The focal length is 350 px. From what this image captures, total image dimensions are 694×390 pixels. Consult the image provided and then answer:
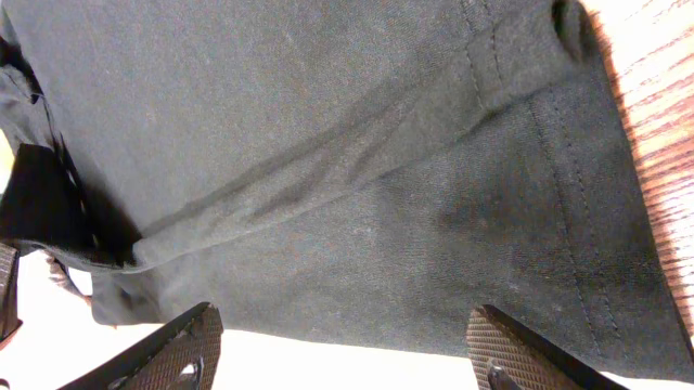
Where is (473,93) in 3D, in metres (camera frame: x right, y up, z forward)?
(0.040, 0.031, 0.109)

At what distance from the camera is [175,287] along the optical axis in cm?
36.3

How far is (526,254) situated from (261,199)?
5.32 inches

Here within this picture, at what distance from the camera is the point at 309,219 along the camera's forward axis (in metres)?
0.187

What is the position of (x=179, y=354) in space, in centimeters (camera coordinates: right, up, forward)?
(-3.5, -3.4, 7.3)

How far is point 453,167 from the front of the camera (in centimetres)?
12.6

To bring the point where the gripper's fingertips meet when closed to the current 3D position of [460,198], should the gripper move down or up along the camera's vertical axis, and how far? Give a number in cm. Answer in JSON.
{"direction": "up", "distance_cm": 3.3}

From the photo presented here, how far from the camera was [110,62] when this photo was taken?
241mm

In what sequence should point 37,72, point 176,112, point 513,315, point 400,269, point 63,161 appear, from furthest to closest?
point 63,161 > point 37,72 > point 176,112 > point 400,269 > point 513,315

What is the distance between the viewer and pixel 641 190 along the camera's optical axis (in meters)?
0.096

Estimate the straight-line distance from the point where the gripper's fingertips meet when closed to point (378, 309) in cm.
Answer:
9.7

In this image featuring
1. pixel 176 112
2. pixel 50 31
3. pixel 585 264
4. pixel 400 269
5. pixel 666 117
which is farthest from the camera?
pixel 50 31

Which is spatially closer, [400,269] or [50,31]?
[400,269]

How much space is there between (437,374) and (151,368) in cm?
15.6

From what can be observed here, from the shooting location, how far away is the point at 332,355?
0.236 m

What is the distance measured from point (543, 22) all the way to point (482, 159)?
0.044 meters

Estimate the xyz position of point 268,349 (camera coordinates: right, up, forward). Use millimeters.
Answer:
(-64, -131, 295)

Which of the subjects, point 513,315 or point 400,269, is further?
point 400,269

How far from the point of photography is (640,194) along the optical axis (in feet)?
0.316

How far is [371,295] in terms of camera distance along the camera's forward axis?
7.27 inches

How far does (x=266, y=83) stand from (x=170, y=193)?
0.158 metres

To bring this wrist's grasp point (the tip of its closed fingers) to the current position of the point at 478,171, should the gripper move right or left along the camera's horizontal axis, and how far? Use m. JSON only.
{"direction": "right", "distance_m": 0.047}

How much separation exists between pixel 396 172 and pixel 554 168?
0.056m

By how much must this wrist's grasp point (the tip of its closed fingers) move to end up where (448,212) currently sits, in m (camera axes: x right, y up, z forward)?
(0.041, 0.027, 0.041)

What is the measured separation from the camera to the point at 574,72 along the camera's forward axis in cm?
9.2

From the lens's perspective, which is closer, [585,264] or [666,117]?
[666,117]

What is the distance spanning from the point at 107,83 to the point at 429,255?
0.260 metres
